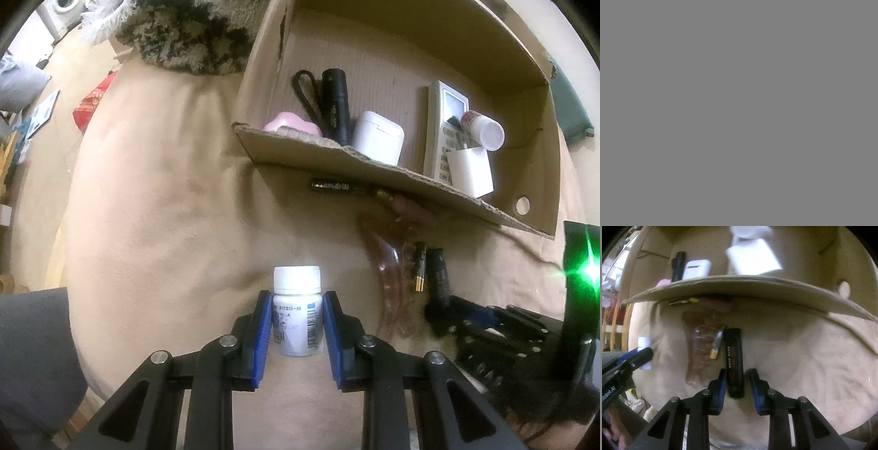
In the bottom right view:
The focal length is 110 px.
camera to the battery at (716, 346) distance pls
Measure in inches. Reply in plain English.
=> The camera is separated from the battery at (716, 346) by 4.8 inches.
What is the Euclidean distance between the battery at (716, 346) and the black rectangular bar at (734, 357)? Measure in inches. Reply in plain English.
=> Taking depth into account, the battery at (716, 346) and the black rectangular bar at (734, 357) are 1.1 inches apart.
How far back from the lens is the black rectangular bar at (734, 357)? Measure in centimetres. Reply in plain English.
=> The camera is separated from the black rectangular bar at (734, 357) by 11.0 centimetres.
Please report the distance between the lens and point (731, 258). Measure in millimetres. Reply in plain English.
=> The z-distance from the camera to point (731, 258) is 75 millimetres.
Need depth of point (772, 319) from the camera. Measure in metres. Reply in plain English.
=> Relative to the camera, point (772, 319) sits at a depth of 0.112 metres.
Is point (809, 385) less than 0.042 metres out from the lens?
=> No.
